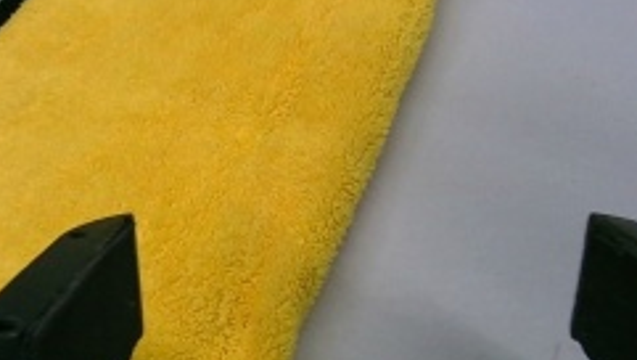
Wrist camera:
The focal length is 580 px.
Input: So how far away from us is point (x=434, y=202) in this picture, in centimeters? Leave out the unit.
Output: 16.0
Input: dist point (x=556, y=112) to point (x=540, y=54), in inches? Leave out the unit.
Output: 1.0
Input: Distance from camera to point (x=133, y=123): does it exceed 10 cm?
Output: Yes.
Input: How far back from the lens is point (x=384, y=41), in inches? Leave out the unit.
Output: 7.0
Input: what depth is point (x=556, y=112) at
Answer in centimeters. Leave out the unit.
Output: 17.2
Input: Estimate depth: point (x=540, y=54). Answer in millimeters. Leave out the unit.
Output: 187
